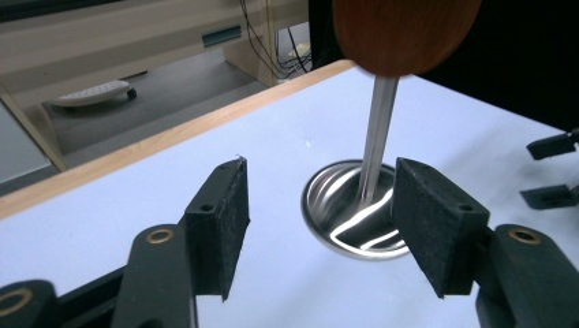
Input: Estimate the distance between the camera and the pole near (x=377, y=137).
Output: 273 millimetres
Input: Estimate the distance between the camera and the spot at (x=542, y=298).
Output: 49 millimetres
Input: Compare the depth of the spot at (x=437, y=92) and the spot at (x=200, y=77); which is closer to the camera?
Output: The spot at (x=437, y=92)
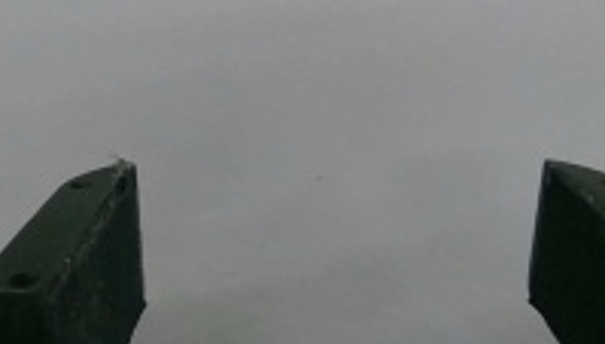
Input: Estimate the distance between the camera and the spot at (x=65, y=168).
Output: 142 millimetres
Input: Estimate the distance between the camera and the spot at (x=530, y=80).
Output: 165 millimetres
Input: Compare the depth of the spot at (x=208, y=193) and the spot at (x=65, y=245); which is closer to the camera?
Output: The spot at (x=65, y=245)
